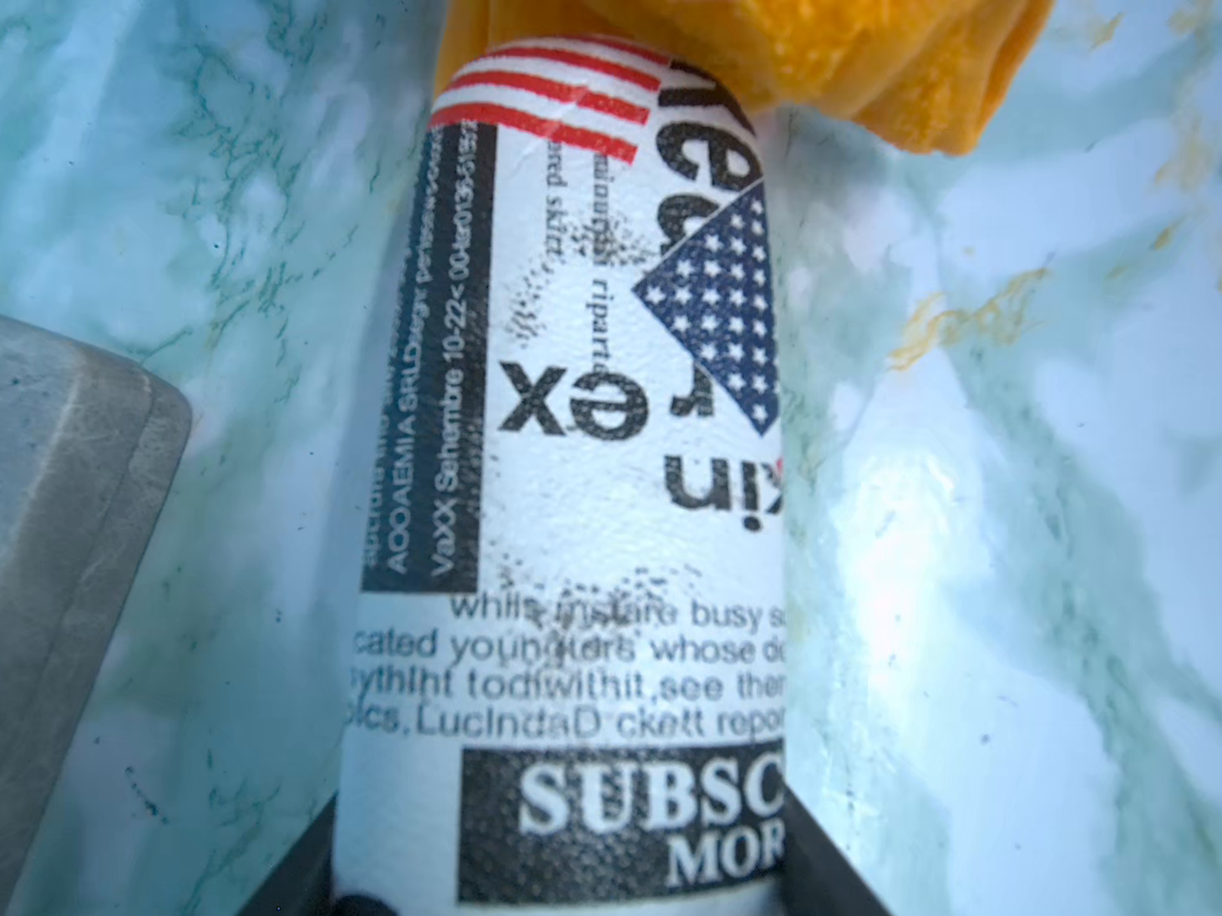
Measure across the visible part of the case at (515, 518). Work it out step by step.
True size ≈ 5.6 cm
Edges: (365, 517), (782, 522)
Apparent size = √((782 − 365)² + (522 − 517)²) = 417 px
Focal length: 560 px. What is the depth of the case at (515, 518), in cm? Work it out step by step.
Distance from the camera = focal length × true size ÷ apparent size = 560 × 5.6 ÷ 417 = 7.5 cm
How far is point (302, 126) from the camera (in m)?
0.155
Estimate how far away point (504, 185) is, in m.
0.081
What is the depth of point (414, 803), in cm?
6.2
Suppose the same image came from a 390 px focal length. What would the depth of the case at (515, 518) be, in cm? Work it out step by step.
Distance from the camera = focal length × true size ÷ apparent size = 390 × 5.6 ÷ 417 = 5.2 cm
